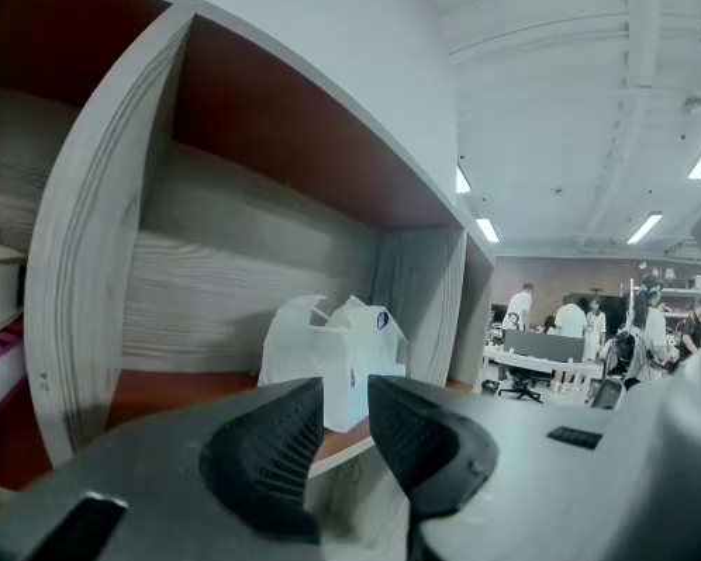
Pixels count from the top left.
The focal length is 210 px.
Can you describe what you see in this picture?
A gripper with two black fingers is in front of a white plastic bag on a reddish-brown shelf, with people and desks in a bright room in the background.
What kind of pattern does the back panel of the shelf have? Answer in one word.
Woodgrain
Tell me the distance from the viewpoint to the point seen at (328, 357). Give it in mm.
roughly 146 millimeters
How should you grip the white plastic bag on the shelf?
Gently, by its gathered top
